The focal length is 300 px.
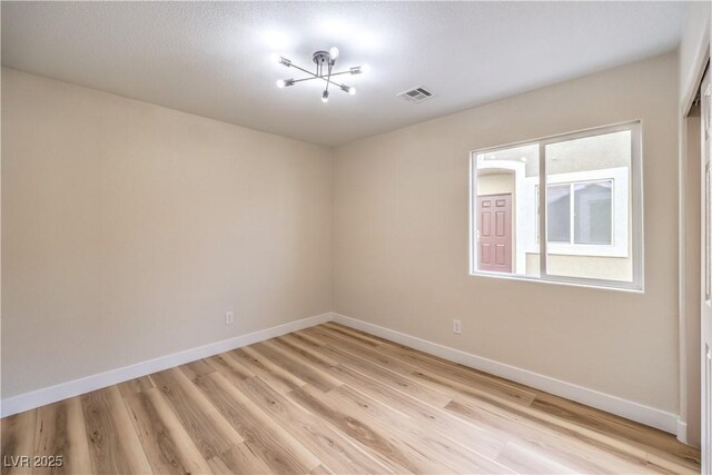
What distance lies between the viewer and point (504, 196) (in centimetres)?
299

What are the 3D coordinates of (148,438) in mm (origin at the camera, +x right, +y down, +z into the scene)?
(-1335, 1295, 1917)

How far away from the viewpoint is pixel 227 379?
2.67 m

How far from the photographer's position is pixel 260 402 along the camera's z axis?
7.65 ft

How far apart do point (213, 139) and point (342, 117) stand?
55.2 inches

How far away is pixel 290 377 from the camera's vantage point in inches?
107

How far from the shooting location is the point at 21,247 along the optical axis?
2.20 m

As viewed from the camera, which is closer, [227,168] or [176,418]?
[176,418]

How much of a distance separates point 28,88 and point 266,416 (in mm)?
2999

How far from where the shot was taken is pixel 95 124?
2.50 m

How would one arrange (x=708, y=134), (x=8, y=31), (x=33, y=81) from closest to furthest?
(x=708, y=134) → (x=8, y=31) → (x=33, y=81)

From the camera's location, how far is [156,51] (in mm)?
1979

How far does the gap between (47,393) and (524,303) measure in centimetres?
390

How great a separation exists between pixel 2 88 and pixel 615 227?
4.64 m

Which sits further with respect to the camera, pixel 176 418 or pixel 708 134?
pixel 176 418

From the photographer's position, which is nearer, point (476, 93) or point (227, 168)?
point (476, 93)

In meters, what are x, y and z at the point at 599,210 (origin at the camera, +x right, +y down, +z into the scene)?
(1.94, -0.21, 2.37)

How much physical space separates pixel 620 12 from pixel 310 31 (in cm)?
172

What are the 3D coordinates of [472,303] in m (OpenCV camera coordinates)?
(1.14, 0.64, 2.92)

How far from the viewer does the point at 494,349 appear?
2764mm

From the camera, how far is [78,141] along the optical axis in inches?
95.8

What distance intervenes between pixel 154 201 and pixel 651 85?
407cm

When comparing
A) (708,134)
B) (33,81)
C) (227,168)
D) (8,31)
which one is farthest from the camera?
(227,168)
